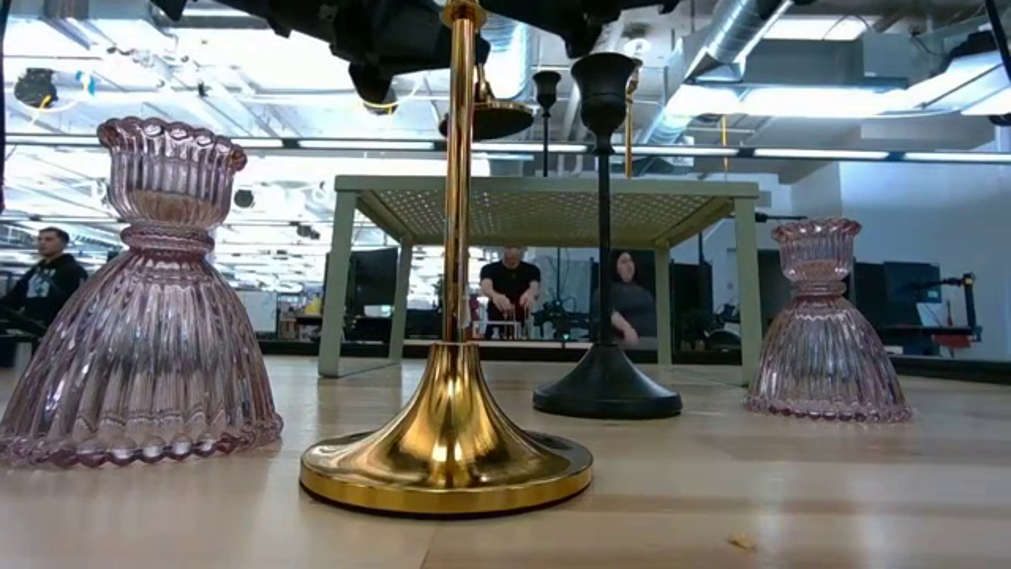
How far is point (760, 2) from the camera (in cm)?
36.4
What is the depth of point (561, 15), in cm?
37.9
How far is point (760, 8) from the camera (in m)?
0.365
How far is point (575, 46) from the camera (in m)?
0.418
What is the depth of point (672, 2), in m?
0.363
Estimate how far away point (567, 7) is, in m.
0.382
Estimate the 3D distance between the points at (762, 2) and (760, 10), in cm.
0.5
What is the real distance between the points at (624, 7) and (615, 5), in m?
0.009
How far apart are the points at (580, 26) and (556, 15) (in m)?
0.074
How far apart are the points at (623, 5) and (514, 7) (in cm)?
7.7
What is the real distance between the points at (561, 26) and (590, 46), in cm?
5.2
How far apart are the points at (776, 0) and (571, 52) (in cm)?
15.3
